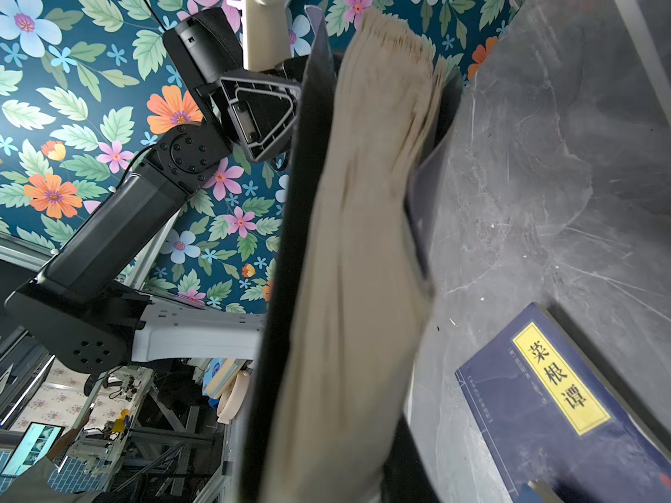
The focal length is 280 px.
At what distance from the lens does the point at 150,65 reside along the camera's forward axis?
0.522 metres

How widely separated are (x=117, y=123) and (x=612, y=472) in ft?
2.658

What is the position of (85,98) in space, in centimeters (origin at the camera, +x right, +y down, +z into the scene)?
(-44.0, -25.4, 53.0)

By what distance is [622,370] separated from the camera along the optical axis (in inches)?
9.15

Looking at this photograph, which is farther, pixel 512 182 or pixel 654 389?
pixel 512 182

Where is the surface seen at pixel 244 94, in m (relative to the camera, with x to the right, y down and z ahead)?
(-0.070, -0.116, 0.225)

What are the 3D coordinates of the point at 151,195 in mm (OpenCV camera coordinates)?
(-200, -59, 325)

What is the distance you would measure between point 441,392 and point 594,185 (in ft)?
0.977

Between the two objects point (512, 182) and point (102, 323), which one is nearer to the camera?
point (102, 323)

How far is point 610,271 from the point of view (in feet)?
0.864

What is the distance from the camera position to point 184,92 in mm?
548

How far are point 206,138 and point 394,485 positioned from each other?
33.4 cm

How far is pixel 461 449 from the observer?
321 mm

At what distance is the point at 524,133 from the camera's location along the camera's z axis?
41.4 centimetres

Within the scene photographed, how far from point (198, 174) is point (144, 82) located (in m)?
0.348

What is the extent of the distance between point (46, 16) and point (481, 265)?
30.01 inches

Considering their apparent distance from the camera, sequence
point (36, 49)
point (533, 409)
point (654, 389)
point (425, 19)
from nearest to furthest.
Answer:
point (654, 389) → point (533, 409) → point (36, 49) → point (425, 19)

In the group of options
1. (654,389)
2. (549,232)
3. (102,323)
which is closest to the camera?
(654,389)

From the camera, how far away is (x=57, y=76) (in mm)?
511

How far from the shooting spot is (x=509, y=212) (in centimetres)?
38.3

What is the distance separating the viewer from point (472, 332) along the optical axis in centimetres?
36.2

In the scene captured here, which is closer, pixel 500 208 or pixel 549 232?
pixel 549 232

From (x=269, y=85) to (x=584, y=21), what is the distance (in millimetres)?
523
